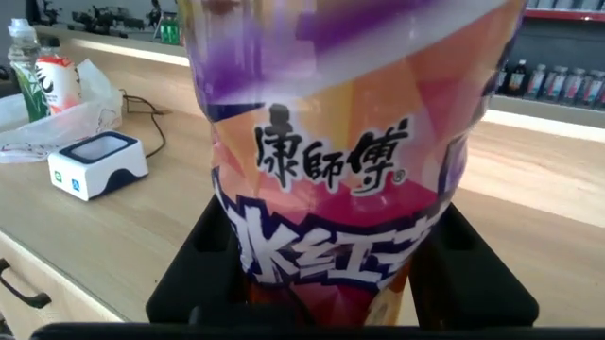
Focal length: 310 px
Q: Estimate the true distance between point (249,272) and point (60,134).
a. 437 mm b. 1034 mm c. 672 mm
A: c
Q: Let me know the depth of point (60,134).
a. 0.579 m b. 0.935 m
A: a
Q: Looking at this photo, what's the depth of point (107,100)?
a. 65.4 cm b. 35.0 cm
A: a
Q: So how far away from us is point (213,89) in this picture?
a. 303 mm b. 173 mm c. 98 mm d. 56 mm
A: d
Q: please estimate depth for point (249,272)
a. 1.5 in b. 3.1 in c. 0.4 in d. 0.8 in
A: b
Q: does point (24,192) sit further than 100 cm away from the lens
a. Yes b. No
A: b
